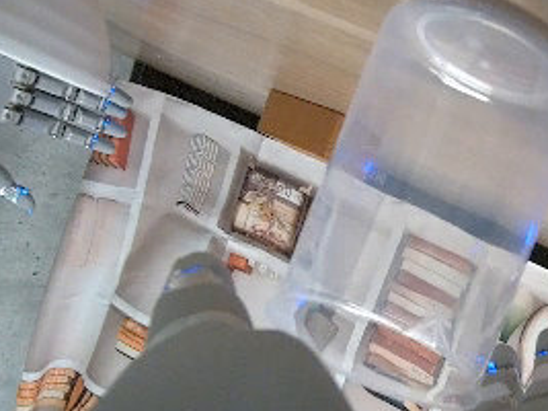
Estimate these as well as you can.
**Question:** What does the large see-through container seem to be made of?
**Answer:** Clear plastic

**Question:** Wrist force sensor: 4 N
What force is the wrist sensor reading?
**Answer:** The wrist force sensor reads 4 N.

**Question:** Where along the depth axis is the spot at pixel [442, 159], counting from the camera? Answer in metres. Leave out the unit.
**Answer:** 0.126

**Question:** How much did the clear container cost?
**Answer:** The photo doesn't show what the clear container cost, so I can't tell.

**Question:** Work out how far point [514, 251] is from the camera's viewpoint. Answer in metres. Leave out the unit.
**Answer:** 0.127

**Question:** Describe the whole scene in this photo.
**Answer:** A large clear container is held or resting over a surface printed with pictures of shelves and folded items. Grey robotic fingers show at the left edge, and a rounded grey shape rises from the bottom. There is a light wood-look surface at the top and a grey floor on the left.

